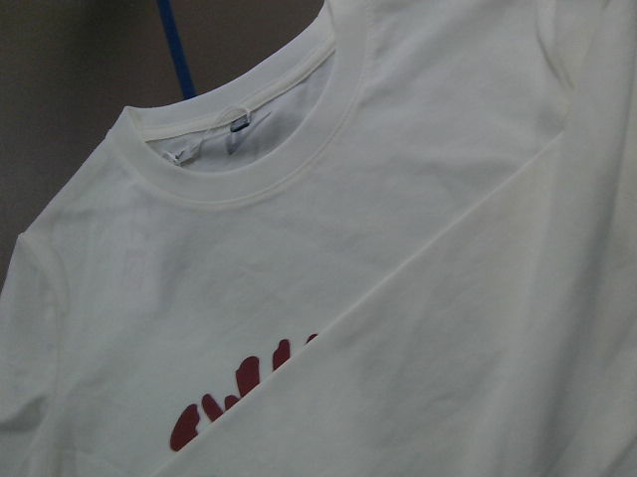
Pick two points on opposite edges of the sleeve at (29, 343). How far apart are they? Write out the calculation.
True size: about 16.2 cm
Opposite edges: (29, 238), (29, 455)
Size in pixels = 455 - 238 = 217 px
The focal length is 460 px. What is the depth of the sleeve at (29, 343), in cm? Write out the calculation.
Depth = focal length * true size / size in pixels = 460 * 16.2 / 217 = 34.3 cm
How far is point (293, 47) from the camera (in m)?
0.304
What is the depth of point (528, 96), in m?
0.250
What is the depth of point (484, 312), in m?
0.242
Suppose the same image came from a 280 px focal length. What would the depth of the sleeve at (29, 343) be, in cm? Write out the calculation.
Depth = focal length * true size / size in pixels = 280 * 16.2 / 217 = 20.9 cm
